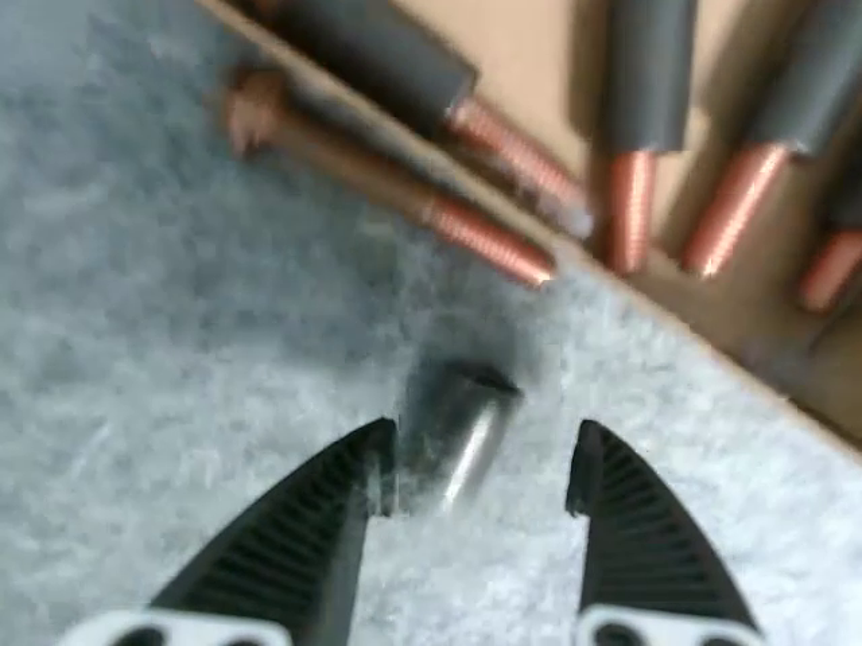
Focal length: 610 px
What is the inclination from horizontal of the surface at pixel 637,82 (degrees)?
13

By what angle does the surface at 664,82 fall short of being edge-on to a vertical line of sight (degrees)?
82

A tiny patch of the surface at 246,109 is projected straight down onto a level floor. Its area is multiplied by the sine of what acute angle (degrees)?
84

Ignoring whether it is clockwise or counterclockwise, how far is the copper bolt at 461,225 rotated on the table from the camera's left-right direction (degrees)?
29

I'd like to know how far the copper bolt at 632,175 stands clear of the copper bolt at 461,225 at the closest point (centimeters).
1

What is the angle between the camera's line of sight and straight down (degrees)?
11

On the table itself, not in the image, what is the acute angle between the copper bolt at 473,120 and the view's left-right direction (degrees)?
37

